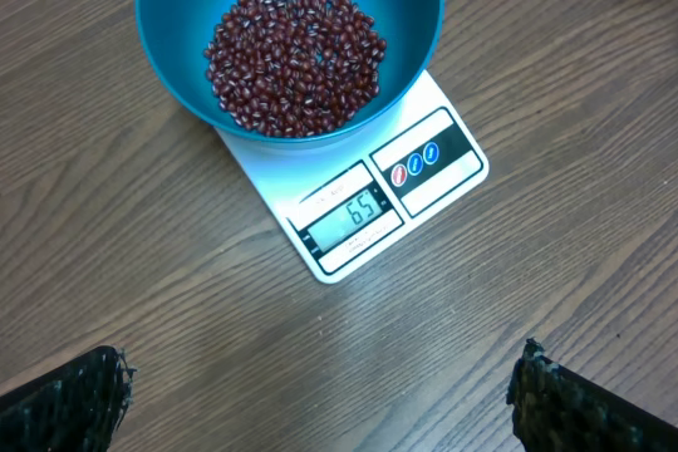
When the display is moved to the round deep blue bowl at <177, 23>, does it go right or left in the photo?
[a] left [b] right
-> [a] left
Which way does the round deep blue bowl at <177, 23> have to go in the picture to reach the display? Up or down?
[a] up [b] down
-> [b] down
is the display more than 1.6 inches across
[a] Yes [b] No
-> [b] No
